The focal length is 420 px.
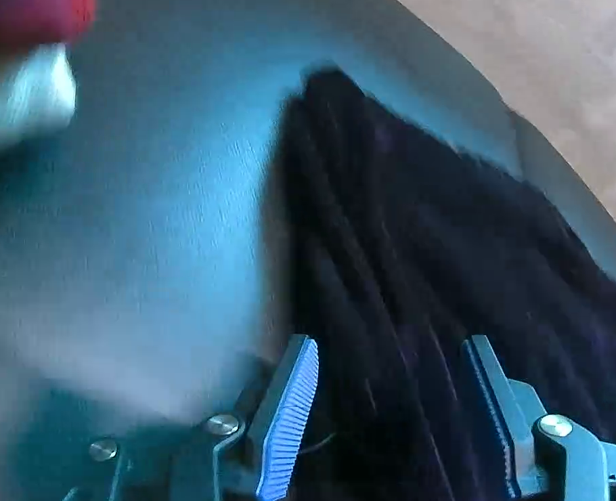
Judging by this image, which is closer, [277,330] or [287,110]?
[277,330]

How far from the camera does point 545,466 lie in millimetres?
67

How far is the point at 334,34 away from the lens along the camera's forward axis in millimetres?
281

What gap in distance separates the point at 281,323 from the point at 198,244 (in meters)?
0.044

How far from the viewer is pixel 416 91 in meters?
0.312

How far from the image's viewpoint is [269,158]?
0.196 metres

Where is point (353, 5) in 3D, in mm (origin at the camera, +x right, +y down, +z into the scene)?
(32, -217, 323)

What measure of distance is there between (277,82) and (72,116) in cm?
11.7

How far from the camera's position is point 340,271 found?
175 millimetres

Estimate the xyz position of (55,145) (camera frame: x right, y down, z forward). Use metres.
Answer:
(-0.101, -0.038, 0.138)

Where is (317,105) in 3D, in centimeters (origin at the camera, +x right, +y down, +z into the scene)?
(0.4, -7.9, 22.0)

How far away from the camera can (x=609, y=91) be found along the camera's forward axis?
545mm

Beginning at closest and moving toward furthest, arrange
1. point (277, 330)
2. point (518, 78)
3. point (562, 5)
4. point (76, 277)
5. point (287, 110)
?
point (76, 277) < point (277, 330) < point (287, 110) < point (562, 5) < point (518, 78)

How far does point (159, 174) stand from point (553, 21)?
64.0 centimetres

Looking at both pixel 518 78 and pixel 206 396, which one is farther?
pixel 518 78

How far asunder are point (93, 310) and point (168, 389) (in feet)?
0.118

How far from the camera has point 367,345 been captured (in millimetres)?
159

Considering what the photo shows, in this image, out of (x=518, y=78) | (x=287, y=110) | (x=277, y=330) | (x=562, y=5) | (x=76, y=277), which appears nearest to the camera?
(x=76, y=277)

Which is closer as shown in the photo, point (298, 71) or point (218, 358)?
point (218, 358)

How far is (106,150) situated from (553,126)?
2.437ft

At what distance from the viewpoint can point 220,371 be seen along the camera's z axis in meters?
0.141

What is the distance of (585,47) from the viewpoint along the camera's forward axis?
19.93 inches

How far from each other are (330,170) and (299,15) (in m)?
0.146
